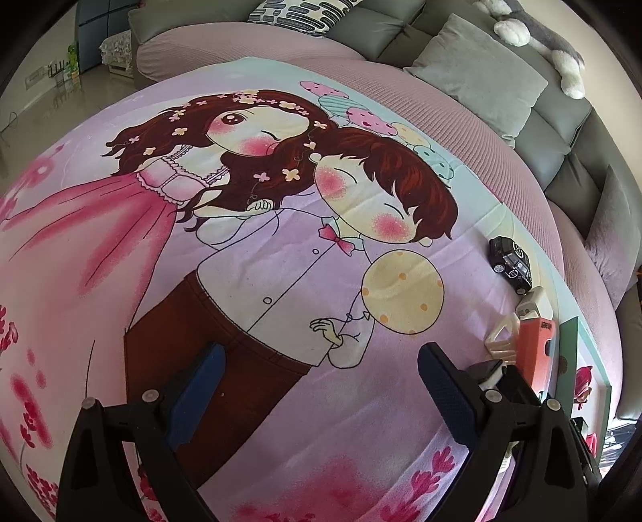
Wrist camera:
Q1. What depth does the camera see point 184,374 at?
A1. It's roughly 0.080m from the lens.

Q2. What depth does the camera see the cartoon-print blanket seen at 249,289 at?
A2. It's roughly 0.126m from the lens.

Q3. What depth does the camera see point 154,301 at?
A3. It's roughly 0.106m from the lens.

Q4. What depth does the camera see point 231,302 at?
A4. It's roughly 0.120m from the lens.

